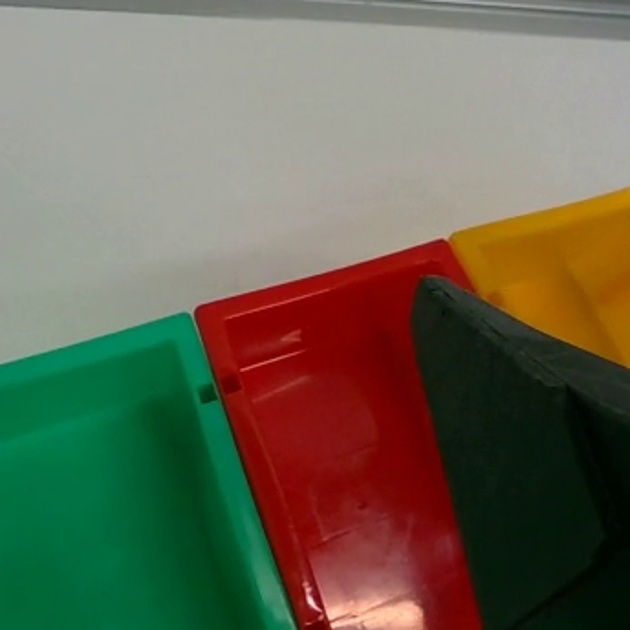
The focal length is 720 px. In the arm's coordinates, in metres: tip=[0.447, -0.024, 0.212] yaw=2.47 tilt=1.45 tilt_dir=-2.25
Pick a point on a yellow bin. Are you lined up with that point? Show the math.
Yellow bin: pixel (607, 273)
Where the gripper would land if lowered vertically: (168, 490)
Offset right in the picture ≈ 0.227 m
Offset up in the picture ≈ 0.108 m
Picture right, in the arm's axes = (cos(yaw), sin(yaw)) = (cos(2.47), sin(2.47)) = (-0.783, 0.622)
Picture up, in the arm's axes = (-sin(yaw), cos(yaw)) = (-0.622, -0.783)
Move = offset right · picture right + offset up · picture up = 0.227 · (-0.783, 0.622) + 0.108 · (-0.622, -0.783) = (-0.245, 0.057) m
Target = tip + move = (0.447, -0.024) + (-0.245, 0.057) = (0.202, 0.033) m
Length of the move = √((-0.245)² + 0.057²) = 0.252 m
Lined up (within 0.02 m)? 0.252 ≥ 0.02, so no
